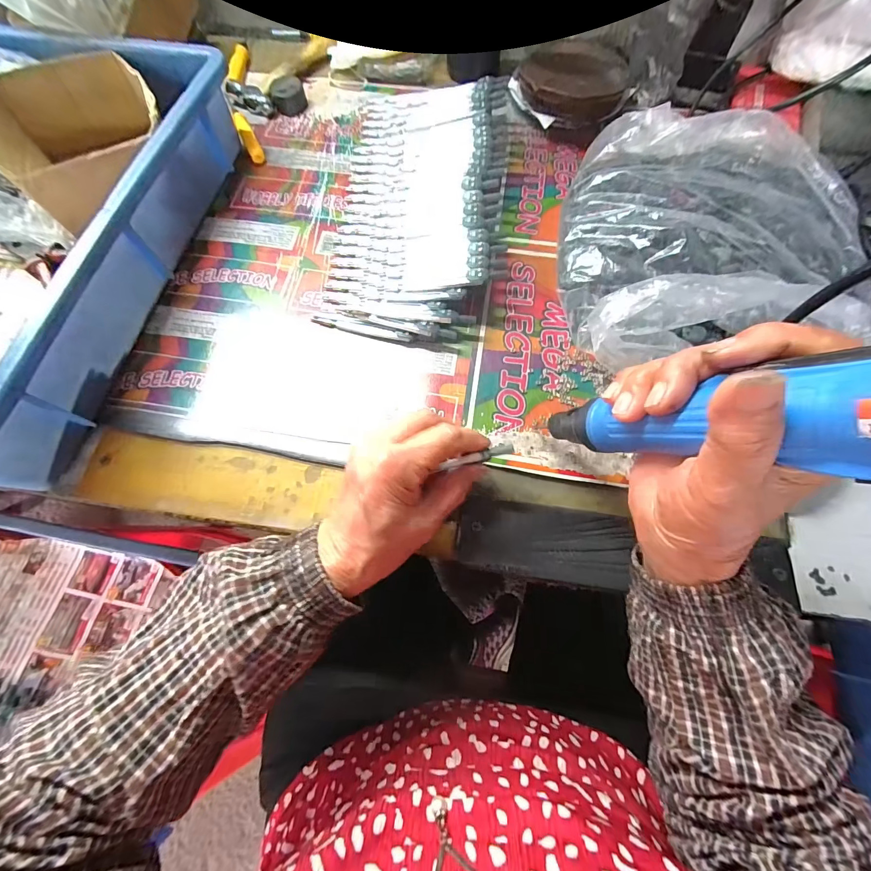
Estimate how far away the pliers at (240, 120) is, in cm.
42.7
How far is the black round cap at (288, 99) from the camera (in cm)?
43.3
